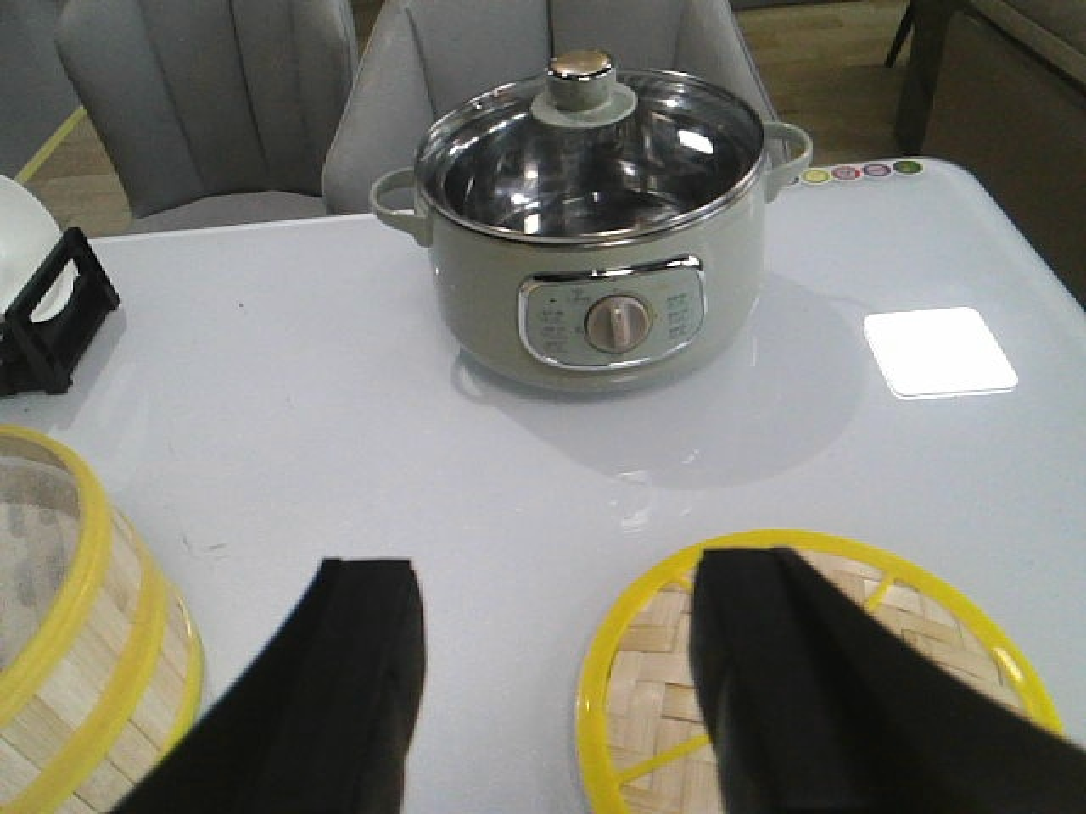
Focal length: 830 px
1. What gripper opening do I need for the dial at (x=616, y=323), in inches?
1.6 in
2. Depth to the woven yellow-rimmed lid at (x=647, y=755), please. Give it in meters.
0.385 m
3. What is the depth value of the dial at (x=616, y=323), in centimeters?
51.5 cm
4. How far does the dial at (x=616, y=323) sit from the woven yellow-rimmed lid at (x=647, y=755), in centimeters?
24.6 cm
